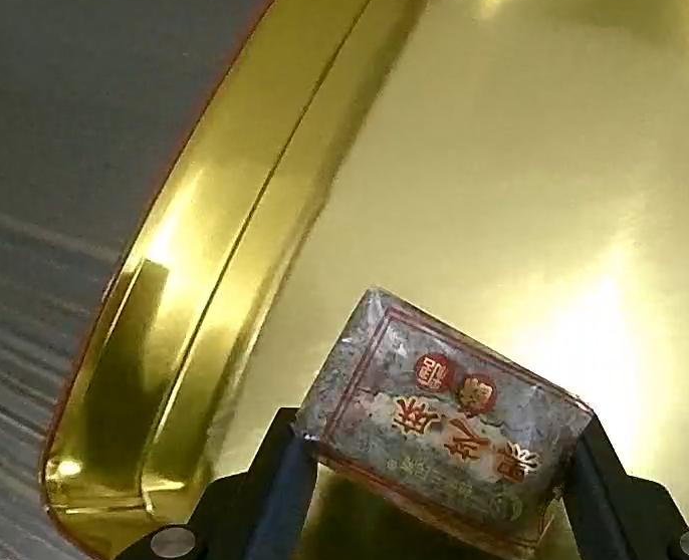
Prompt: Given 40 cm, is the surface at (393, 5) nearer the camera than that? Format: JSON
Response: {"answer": true}

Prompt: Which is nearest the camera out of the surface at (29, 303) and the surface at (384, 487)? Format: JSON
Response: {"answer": "surface at (384, 487)"}

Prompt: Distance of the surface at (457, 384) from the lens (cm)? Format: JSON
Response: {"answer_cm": 11.4}

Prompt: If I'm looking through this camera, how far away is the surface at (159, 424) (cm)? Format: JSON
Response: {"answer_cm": 15.1}

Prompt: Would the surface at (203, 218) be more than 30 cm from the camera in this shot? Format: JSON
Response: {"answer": false}

